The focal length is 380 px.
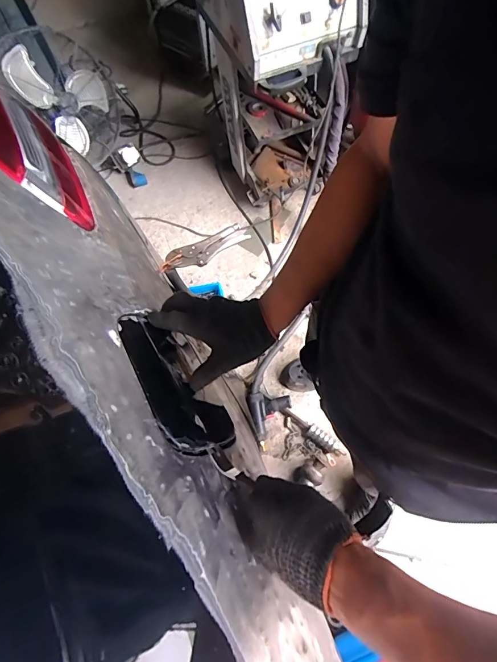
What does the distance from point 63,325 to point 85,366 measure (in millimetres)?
50

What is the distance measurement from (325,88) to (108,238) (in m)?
1.329

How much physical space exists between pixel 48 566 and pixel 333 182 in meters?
0.426

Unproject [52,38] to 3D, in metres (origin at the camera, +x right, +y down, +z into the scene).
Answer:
(-0.880, -1.311, 1.567)

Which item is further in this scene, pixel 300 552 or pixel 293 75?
pixel 293 75

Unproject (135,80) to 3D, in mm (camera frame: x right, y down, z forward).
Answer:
(-679, -1508, 2126)

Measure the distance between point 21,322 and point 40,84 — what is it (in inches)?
63.31

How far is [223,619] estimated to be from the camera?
331 millimetres

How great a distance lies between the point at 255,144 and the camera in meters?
1.649

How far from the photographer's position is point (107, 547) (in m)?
0.296

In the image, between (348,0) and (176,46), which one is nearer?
(348,0)

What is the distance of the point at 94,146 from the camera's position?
188.1cm

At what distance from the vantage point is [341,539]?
13.96 inches

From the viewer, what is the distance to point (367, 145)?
0.376 m

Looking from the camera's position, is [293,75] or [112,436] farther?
[293,75]

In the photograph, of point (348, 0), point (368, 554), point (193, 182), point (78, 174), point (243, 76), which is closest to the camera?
point (368, 554)

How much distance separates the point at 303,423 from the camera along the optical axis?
1342mm

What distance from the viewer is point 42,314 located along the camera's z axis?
37.7 centimetres

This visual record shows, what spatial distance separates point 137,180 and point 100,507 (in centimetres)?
173.9

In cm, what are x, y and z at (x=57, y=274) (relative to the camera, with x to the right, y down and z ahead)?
(-22.1, -6.7, 43.1)

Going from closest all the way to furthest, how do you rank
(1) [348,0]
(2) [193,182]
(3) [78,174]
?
(3) [78,174]
(1) [348,0]
(2) [193,182]

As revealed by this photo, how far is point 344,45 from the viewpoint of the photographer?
1068 millimetres

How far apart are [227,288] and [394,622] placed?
52.56 inches
